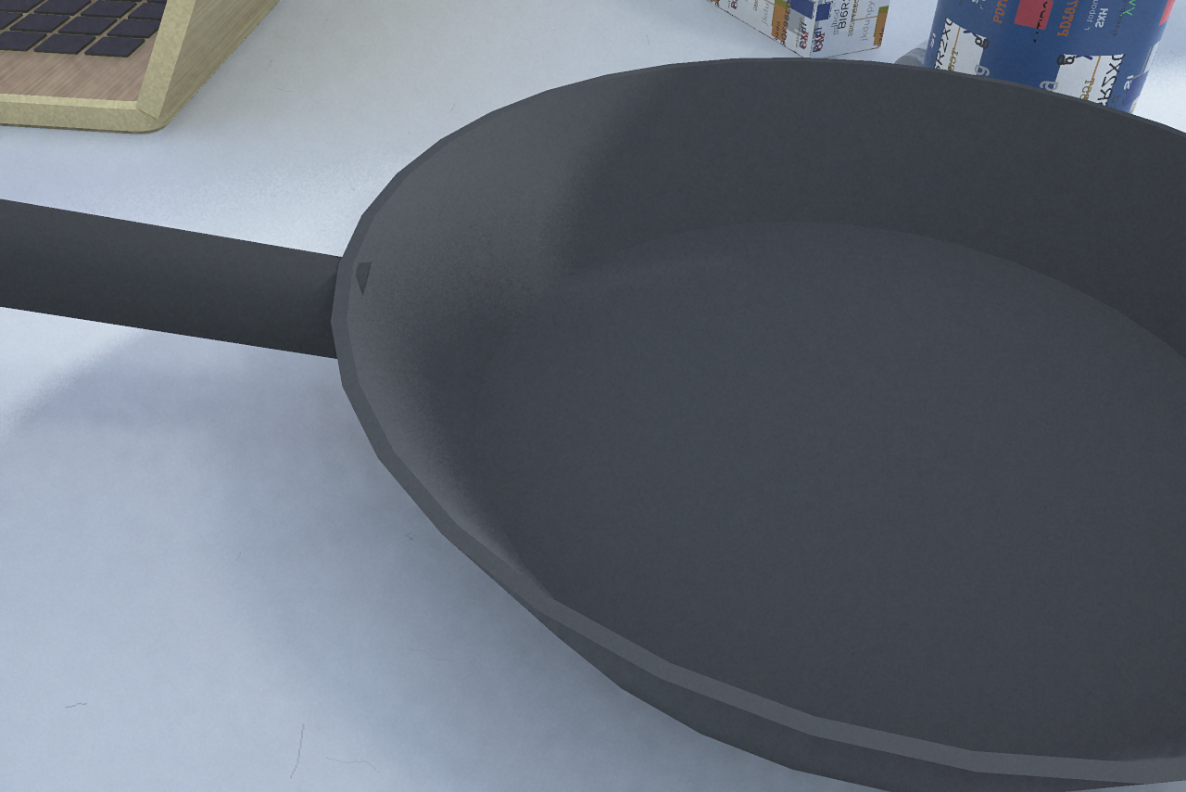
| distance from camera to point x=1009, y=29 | 33.5 centimetres |
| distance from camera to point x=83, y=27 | 40.7 centimetres |
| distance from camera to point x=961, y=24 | 34.8 centimetres |
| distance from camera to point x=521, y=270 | 28.3 centimetres |
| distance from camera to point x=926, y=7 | 49.2 centimetres |
